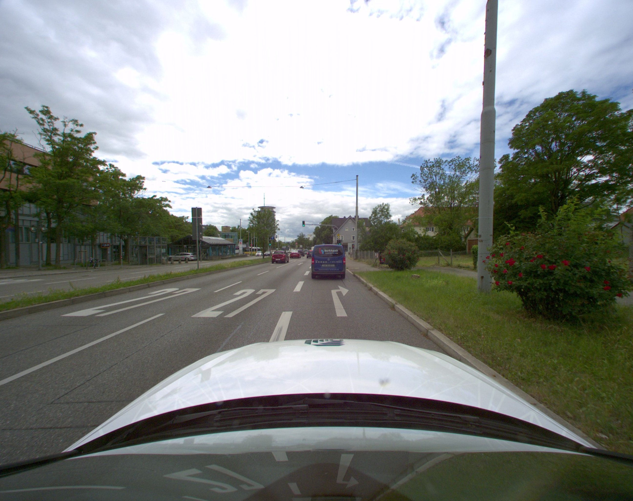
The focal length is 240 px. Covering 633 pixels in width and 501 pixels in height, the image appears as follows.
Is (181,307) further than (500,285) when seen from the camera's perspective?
Yes

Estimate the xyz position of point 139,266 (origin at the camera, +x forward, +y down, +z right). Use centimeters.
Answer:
(2804, 198, -2148)

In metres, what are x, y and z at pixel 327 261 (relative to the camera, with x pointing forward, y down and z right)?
(12.04, 0.60, 0.34)

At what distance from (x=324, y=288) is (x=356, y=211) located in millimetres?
24462

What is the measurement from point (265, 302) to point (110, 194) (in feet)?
92.2

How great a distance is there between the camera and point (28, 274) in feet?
60.2

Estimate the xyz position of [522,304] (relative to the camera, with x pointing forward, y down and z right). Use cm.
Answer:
(498, 116, 424)

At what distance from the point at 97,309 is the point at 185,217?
54653mm

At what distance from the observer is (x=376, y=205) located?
3127cm

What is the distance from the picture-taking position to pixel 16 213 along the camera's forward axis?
2705cm

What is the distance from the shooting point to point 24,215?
90.8ft

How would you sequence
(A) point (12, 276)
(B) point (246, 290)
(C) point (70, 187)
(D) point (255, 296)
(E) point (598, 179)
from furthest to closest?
(E) point (598, 179) > (C) point (70, 187) > (A) point (12, 276) > (B) point (246, 290) > (D) point (255, 296)

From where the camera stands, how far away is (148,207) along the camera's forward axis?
33287 millimetres

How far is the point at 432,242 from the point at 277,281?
26.4 meters

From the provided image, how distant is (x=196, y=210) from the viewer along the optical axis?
14.9 m

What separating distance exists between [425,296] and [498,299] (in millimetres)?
1730

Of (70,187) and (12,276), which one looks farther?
(70,187)

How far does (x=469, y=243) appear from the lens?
32142mm

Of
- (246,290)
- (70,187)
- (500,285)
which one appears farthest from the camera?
(70,187)

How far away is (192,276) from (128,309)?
716 cm

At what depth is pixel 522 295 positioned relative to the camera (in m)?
4.73

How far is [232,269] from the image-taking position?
60.8ft
